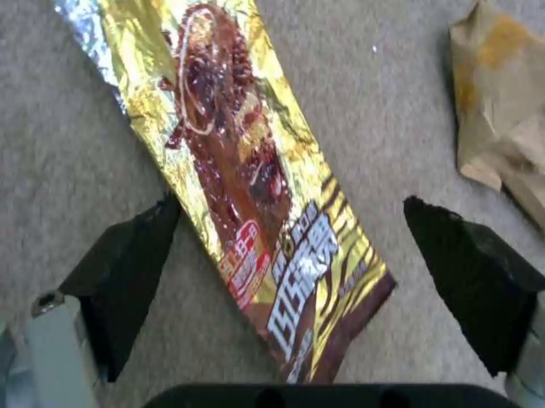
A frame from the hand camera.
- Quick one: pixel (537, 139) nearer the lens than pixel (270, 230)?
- nope
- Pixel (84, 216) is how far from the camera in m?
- ~0.112 metres
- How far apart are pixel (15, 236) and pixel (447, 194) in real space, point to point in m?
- ~0.239 metres
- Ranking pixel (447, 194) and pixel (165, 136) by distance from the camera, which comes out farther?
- pixel (447, 194)
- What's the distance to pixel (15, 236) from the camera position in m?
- ~0.102 metres
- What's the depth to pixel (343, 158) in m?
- ~0.164 metres
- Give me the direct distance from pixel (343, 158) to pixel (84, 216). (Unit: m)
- ~0.132 metres
